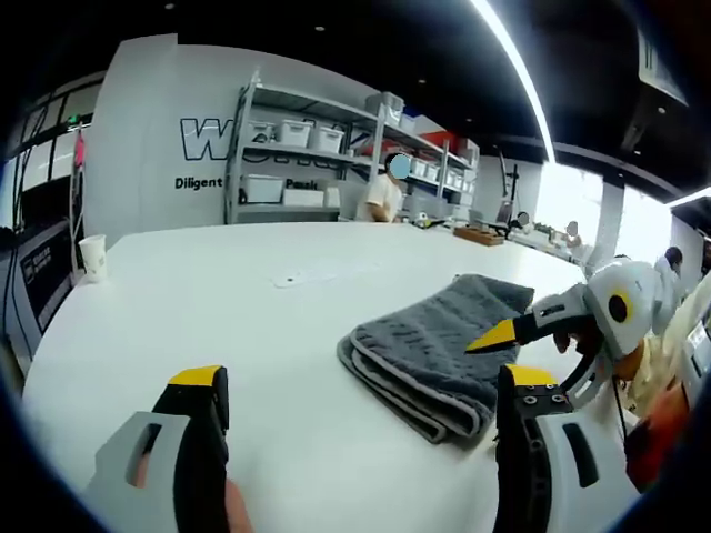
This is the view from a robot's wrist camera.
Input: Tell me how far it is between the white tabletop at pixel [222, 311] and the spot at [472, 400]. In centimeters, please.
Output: 31.6
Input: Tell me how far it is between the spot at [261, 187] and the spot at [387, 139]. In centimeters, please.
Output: 225.7
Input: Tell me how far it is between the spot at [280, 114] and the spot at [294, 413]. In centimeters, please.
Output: 289.6
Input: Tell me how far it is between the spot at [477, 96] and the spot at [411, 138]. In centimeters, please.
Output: 144.3
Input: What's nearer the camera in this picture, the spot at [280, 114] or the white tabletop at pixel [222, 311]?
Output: white tabletop at pixel [222, 311]
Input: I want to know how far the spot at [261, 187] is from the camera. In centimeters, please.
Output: 206.4
